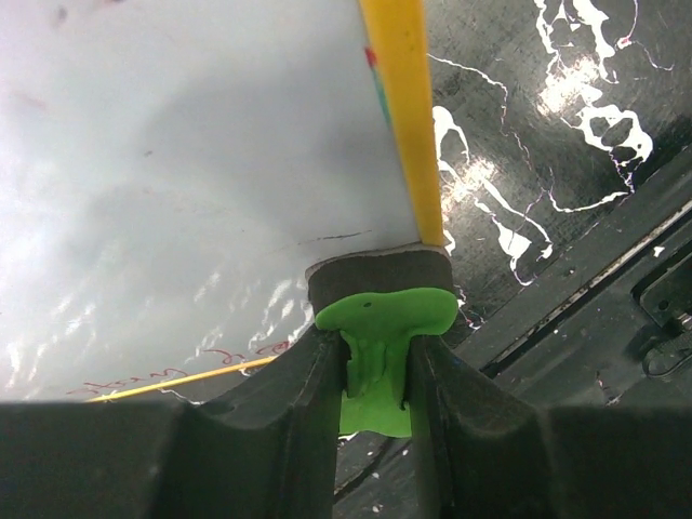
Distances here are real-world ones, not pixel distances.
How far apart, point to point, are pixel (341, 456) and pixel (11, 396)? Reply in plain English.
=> About 20.7 centimetres, straight-line.
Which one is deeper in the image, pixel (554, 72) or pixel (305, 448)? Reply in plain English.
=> Pixel (554, 72) lies farther out.
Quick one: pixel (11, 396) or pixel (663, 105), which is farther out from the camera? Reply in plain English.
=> Pixel (11, 396) is deeper.
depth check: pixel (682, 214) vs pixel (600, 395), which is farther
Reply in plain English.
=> pixel (600, 395)
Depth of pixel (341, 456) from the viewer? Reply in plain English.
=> I'd estimate 31.0 centimetres.
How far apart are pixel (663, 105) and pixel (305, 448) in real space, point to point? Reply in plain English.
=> I'd say 24.7 centimetres.
